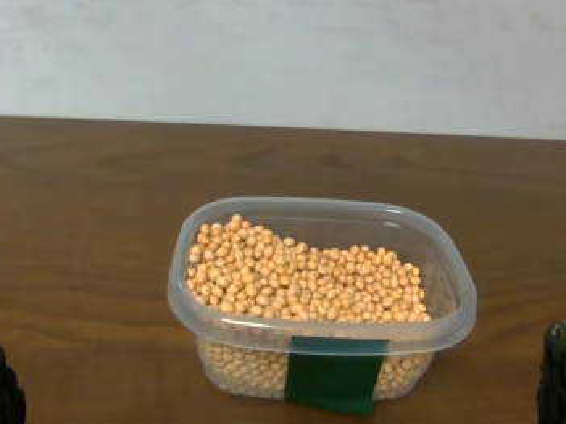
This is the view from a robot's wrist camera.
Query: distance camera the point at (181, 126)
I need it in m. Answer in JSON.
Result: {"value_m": 0.602}
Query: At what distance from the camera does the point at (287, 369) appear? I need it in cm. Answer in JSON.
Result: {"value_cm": 26.9}
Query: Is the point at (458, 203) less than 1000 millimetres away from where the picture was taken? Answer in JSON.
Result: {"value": true}
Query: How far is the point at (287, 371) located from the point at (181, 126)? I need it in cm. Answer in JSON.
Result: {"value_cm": 39.7}
